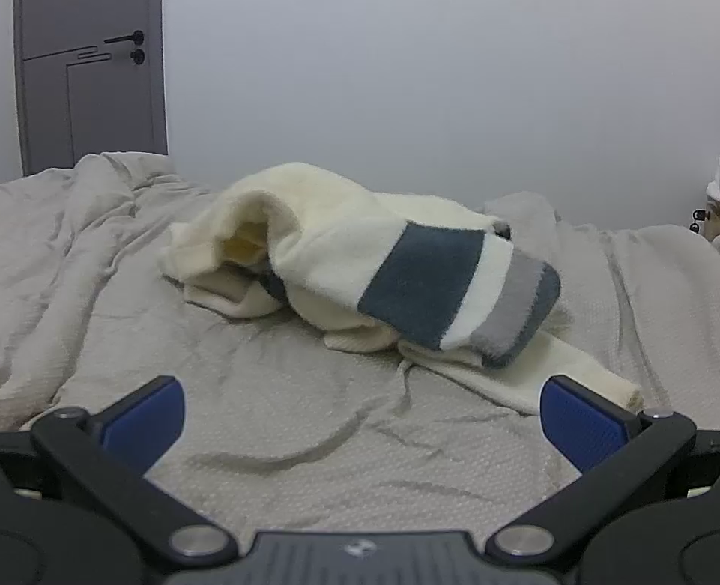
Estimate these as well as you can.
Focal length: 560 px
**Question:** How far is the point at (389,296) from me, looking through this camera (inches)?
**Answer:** Close to 20.3 in.

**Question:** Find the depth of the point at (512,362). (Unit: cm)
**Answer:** That's 46.4 cm.

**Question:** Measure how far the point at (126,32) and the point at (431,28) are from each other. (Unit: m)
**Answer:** I get 1.115 m.

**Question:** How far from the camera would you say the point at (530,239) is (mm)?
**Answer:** About 787 mm.

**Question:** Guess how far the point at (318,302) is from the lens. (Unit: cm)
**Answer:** The point at (318,302) sits about 56.1 cm away.

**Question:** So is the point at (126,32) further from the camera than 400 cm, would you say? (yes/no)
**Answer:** No.

